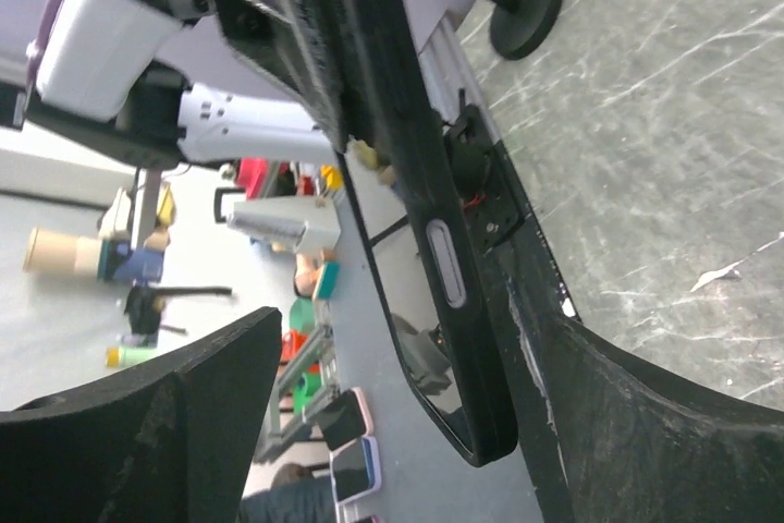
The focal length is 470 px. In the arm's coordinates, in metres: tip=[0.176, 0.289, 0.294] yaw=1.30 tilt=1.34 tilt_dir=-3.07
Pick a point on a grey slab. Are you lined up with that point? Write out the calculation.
Grey slab: pixel (685, 113)
Where the gripper would land if lowered vertically: (780, 359)
Gap right in the image ≈ -0.029 m
Gap up in the image ≈ 0.197 m
Image right, in the arm's axes = (cos(yaw), sin(yaw)) = (cos(1.30), sin(1.30)) = (0.267, 0.964)
Image up, in the arm's axes = (-sin(yaw), cos(yaw)) = (-0.964, 0.267)
Move = gap right · image right + gap up · image up = -0.029 · (0.267, 0.964) + 0.197 · (-0.964, 0.267) = (-0.198, 0.025) m
New position = tip + move = (0.176, 0.289) + (-0.198, 0.025) = (-0.022, 0.314) m
Length of the move = √((-0.198)² + 0.025²) = 0.200 m
Lined up (within 0.02 m)? 0.200 ≥ 0.02, so no
